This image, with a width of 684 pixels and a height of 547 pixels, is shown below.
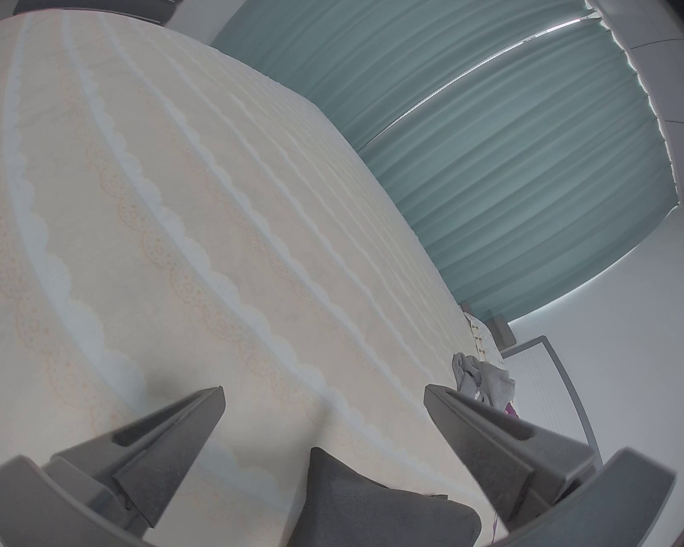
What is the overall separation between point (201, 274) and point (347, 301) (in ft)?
0.497

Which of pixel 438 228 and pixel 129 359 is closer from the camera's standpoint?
pixel 129 359

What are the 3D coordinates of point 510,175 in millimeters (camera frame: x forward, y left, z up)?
(1118, -1061, 621)

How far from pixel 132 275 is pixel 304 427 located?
0.438ft

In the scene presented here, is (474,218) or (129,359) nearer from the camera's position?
(129,359)

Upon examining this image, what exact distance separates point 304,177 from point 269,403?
0.301m

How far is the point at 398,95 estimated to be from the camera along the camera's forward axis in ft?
3.657

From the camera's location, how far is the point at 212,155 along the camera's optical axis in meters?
0.174

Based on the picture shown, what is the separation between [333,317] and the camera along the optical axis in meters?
0.202

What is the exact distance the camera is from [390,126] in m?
1.209

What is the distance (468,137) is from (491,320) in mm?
1329

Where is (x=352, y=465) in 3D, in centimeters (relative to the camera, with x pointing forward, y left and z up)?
(12.7, -1.0, -14.0)

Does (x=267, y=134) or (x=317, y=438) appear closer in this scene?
(x=317, y=438)

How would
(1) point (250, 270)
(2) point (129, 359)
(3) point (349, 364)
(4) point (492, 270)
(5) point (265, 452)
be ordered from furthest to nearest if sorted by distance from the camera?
(4) point (492, 270)
(3) point (349, 364)
(1) point (250, 270)
(5) point (265, 452)
(2) point (129, 359)

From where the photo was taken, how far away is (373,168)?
1.346 m

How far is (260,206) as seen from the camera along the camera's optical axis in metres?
0.196

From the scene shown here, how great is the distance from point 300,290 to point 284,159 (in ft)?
0.719

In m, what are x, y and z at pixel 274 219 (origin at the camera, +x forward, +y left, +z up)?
(0.205, 0.065, 0.053)

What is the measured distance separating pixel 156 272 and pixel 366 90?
1575 mm

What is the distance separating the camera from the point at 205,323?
0.347ft

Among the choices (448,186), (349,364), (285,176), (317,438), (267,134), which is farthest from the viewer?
(448,186)

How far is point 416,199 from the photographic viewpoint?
1363 mm

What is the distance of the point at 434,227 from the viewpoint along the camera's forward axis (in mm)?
1406
